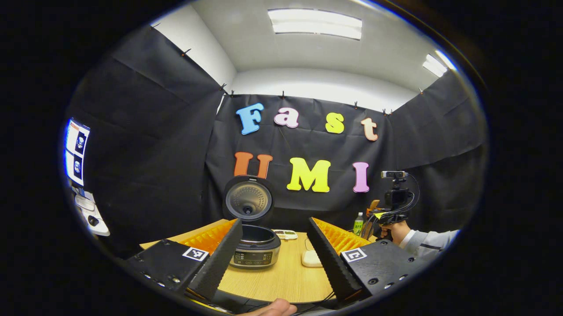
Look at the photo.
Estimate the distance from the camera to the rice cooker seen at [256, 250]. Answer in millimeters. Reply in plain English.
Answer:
The image puts the rice cooker seen at [256, 250] at a depth of 341mm.
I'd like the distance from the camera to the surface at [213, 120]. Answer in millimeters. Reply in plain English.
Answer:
The camera is separated from the surface at [213, 120] by 1152mm.
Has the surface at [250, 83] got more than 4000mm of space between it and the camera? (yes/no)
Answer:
No
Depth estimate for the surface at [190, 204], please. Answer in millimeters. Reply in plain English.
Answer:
The estimated depth of the surface at [190, 204] from the camera is 908mm.
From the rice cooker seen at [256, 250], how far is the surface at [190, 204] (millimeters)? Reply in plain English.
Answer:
A straight line from the rice cooker seen at [256, 250] to the surface at [190, 204] would be 868mm long.
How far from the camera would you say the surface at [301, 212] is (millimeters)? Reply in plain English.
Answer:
Measured from the camera, the surface at [301, 212] is 992mm away.
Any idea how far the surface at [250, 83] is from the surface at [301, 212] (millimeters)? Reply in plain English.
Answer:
A straight line from the surface at [250, 83] to the surface at [301, 212] would be 1978mm long.
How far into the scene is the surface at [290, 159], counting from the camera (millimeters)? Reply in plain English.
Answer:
The range from the camera to the surface at [290, 159] is 1110mm.
